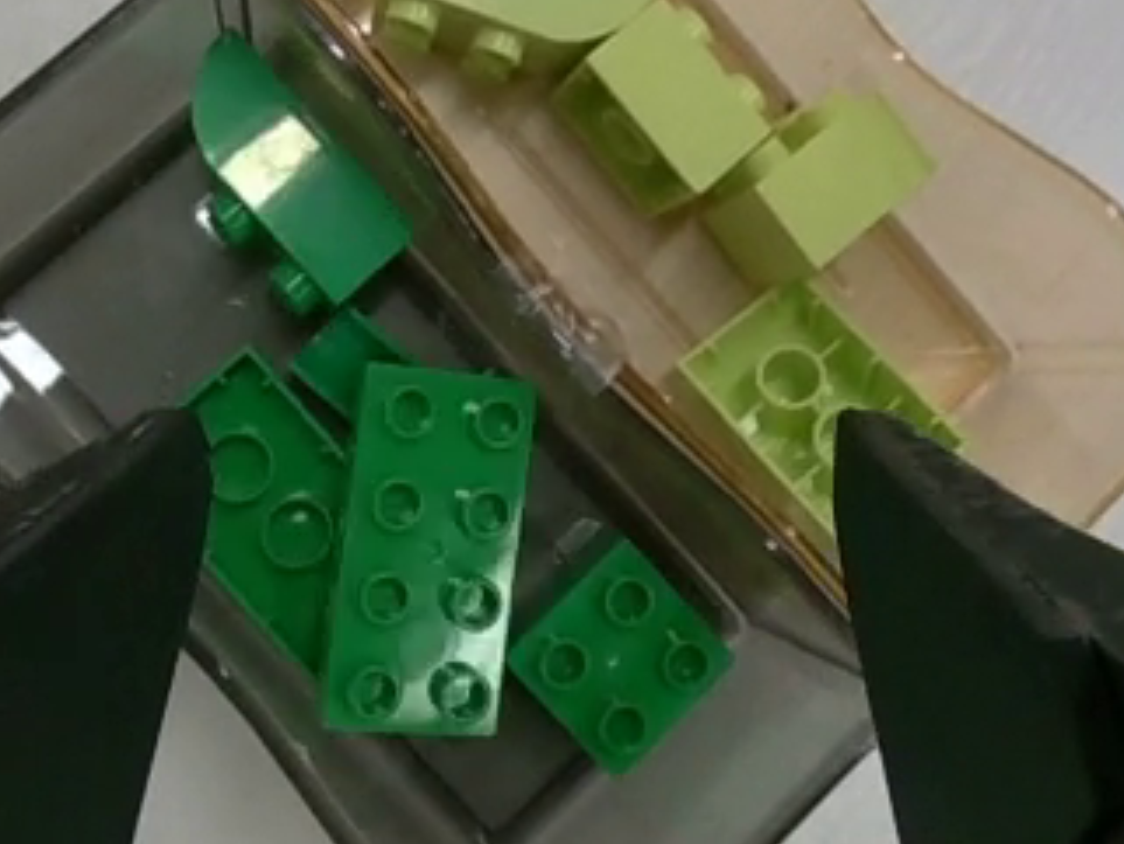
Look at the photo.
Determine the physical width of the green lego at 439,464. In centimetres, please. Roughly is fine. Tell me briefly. Best guess: 3 cm.
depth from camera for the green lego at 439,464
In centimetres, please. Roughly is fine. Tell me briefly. I'd say 24 cm.
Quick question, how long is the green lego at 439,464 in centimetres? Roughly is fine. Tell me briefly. It measures roughly 6 cm.
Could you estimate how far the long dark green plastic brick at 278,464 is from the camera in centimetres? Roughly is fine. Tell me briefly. It's 25 cm away.
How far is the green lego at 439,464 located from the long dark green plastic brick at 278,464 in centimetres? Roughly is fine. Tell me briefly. 3 cm
